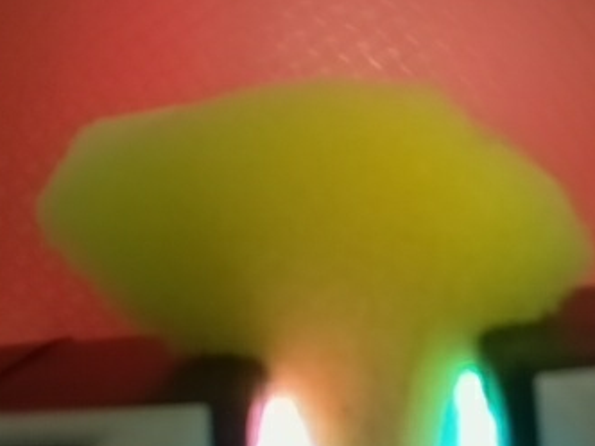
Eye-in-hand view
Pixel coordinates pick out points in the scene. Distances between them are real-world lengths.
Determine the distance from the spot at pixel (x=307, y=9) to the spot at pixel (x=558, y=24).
10.1 centimetres
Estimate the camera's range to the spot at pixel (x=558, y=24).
22.0 centimetres, roughly.
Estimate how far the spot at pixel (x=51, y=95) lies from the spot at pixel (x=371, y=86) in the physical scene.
Roughly 12.4 centimetres in a straight line.
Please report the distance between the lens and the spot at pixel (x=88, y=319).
24.7 centimetres, roughly.
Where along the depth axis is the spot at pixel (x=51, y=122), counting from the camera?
Roughly 23.6 centimetres.
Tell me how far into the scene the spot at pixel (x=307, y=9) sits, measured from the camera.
Roughly 22.5 centimetres.
